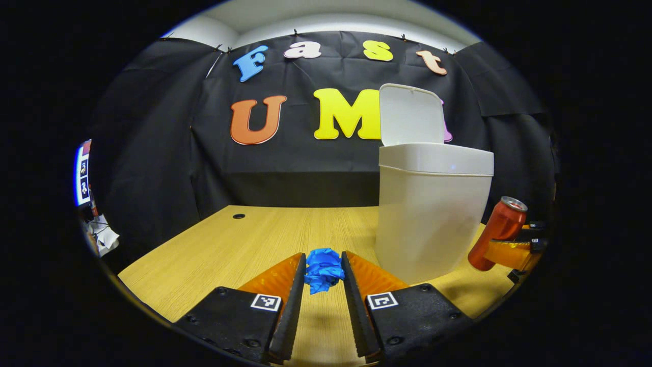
Let me know the depth of the spot at (205,99). Answer in a sentence. Answer: That's 62.7 centimetres.
Let me know the depth of the spot at (262,93). Answer in a sentence. Answer: That's 67.4 centimetres.
Let me know the depth of the spot at (188,201). Answer in a sentence. Answer: That's 66.2 centimetres.
